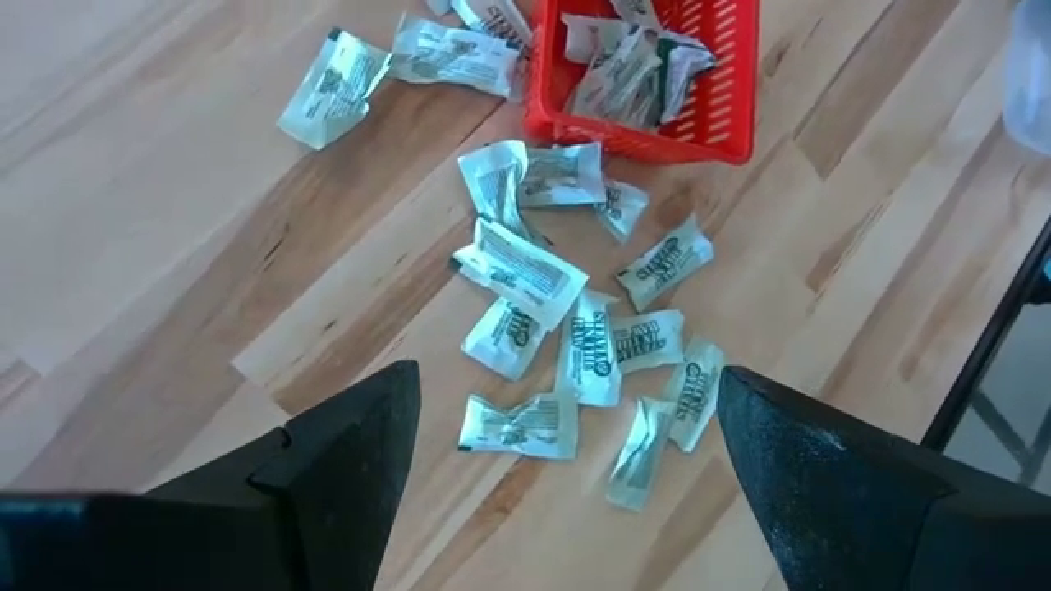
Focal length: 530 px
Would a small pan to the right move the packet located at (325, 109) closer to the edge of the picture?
yes

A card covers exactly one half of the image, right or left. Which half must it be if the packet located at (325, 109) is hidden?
left

